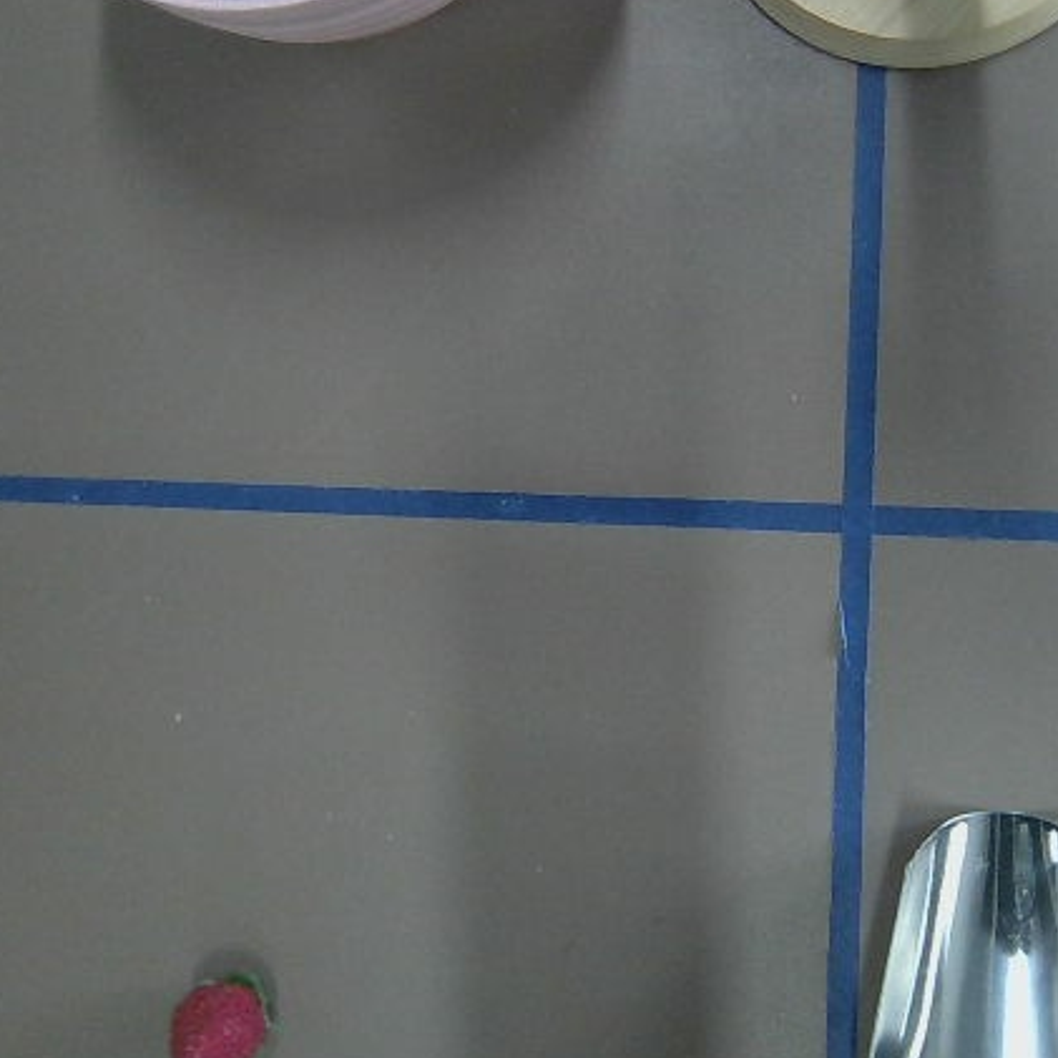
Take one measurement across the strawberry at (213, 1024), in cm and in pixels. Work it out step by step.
Real span ≈ 3.1 cm
Edge pixels: (172, 1024), (267, 1024)
Span in the image = 267 − 172 = 95 px
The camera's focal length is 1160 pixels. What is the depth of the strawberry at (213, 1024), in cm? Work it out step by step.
Depth = focal length × real span ÷ span in the image = 1160 × 3.1 ÷ 95 = 37.9 cm
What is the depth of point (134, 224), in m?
0.44
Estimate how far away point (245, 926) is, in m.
0.41
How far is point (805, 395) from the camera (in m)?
0.40
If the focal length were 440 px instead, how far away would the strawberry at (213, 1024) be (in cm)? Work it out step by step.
Depth = focal length × real span ÷ span in the image = 440 × 3.1 ÷ 95 = 14.4 cm
